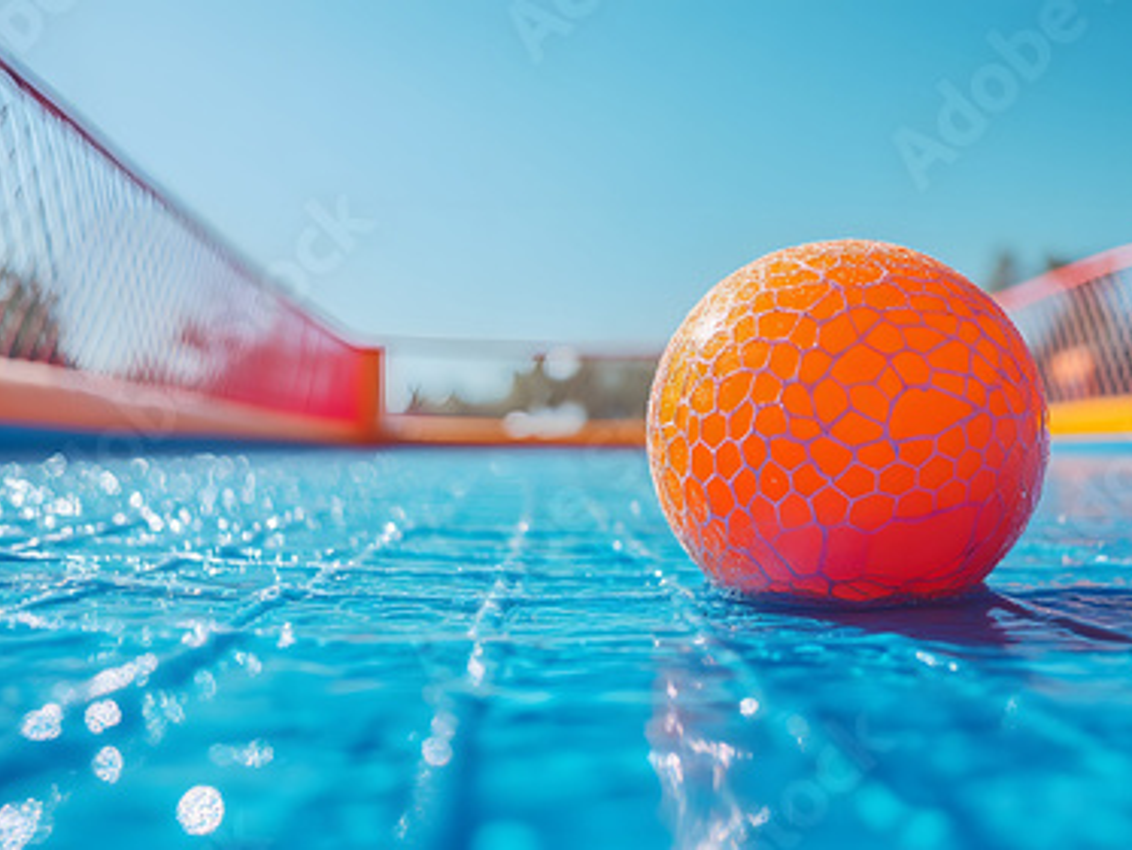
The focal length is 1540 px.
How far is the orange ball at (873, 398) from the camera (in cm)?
26.4
